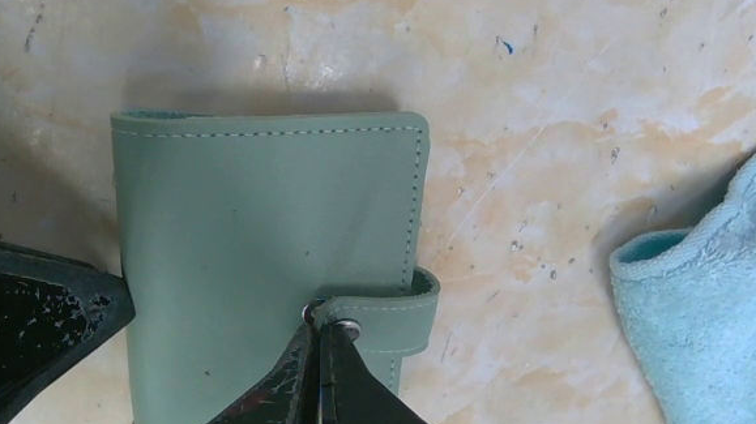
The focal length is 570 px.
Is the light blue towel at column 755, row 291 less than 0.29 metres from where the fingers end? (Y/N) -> Y
